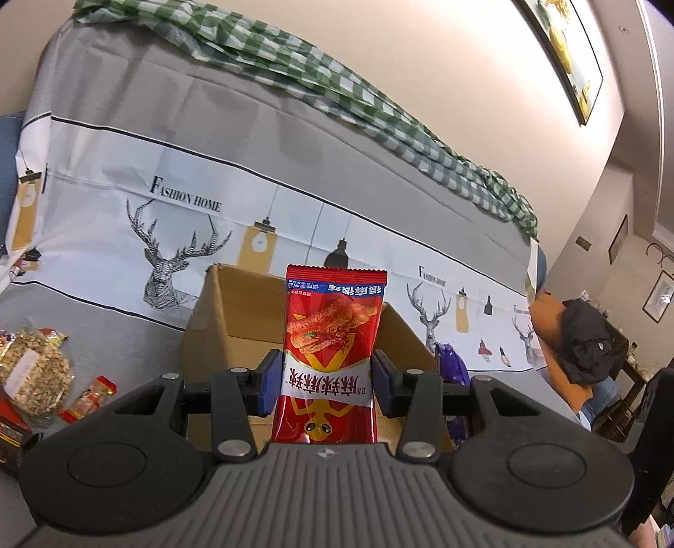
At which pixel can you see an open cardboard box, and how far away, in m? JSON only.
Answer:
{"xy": [219, 321], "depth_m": 0.251}

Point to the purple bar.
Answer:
[453,365]

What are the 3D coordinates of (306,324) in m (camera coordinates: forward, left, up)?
(0.159, 0.011, -0.021)

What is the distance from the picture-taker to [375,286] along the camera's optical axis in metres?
0.171

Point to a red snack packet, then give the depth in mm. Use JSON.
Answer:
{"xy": [333, 333], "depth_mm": 155}

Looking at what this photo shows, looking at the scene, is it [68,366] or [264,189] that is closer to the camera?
[68,366]

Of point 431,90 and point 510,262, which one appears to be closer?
point 431,90

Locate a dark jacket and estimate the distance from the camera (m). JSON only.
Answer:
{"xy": [586, 342], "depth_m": 0.940}

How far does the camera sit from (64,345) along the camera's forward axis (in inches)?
9.88

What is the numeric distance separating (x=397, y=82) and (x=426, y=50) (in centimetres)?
15.1

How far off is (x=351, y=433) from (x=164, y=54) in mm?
563

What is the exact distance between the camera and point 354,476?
0.053 metres

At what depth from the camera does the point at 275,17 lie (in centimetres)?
50.9

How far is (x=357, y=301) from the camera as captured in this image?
0.546 ft

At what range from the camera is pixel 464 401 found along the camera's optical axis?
8.7cm

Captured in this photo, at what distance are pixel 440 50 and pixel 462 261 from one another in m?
0.637

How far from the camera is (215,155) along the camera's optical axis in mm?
466

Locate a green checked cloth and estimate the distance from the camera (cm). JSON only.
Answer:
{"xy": [337, 84], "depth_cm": 53.1}

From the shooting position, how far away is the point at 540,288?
4.294 ft

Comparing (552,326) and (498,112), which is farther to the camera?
(552,326)

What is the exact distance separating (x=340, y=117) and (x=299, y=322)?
1.693 feet

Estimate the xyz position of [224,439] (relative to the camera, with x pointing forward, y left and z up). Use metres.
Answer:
(0.063, 0.024, -0.036)
